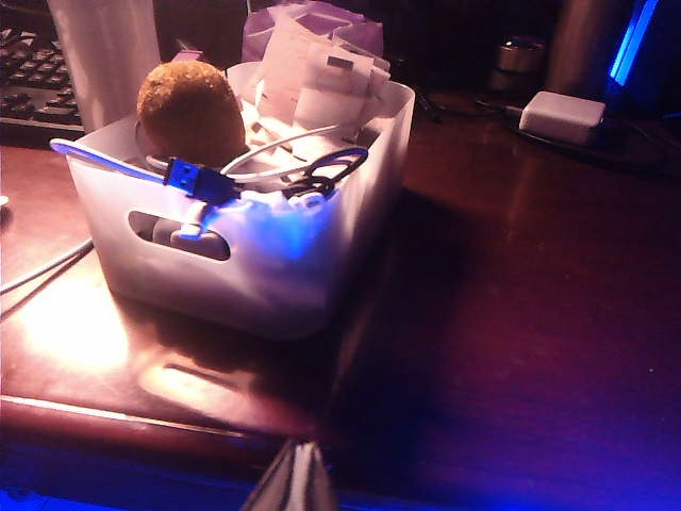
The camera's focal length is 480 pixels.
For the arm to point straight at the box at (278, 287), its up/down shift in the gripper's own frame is 6 cm down.
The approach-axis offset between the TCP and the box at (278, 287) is 14 cm.
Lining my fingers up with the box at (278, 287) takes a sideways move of 3 cm to the left.
